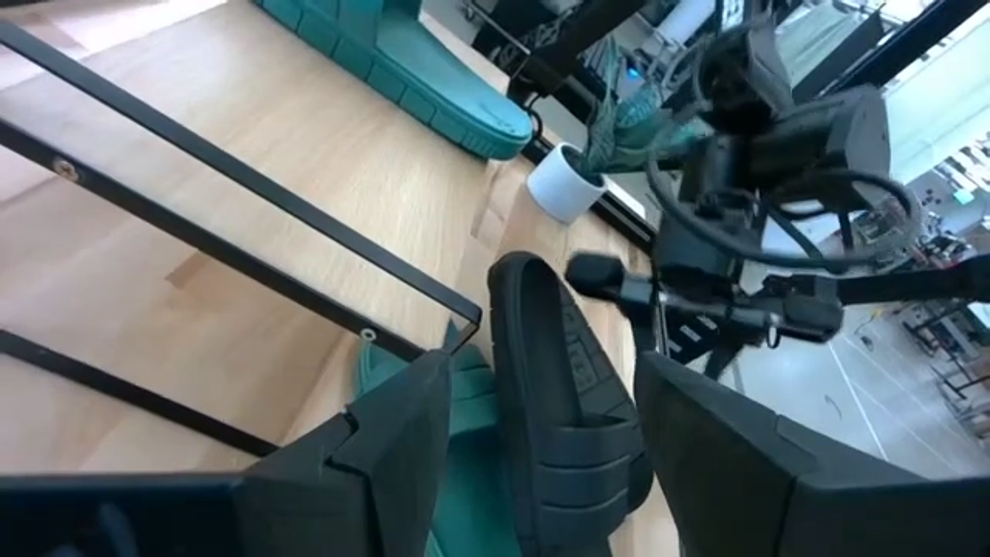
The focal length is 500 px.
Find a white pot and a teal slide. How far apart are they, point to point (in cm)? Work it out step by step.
White pot: pixel (565, 194), depth ~ 73.3 cm
Teal slide: pixel (368, 33), depth ~ 33.7 cm
Offset across the image ~ 18.9 cm
Depth offset = 73.3 - 33.7 = 39.6 cm
Straight-line distance = sqrt(offset across the image**2 + depth offset**2) = sqrt(18.9**2 + 39.6**2) = 43.9 cm
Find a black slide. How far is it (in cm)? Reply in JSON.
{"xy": [576, 458], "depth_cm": 33.2}
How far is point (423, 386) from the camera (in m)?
0.08
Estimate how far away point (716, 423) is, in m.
0.07
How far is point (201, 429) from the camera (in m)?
0.30
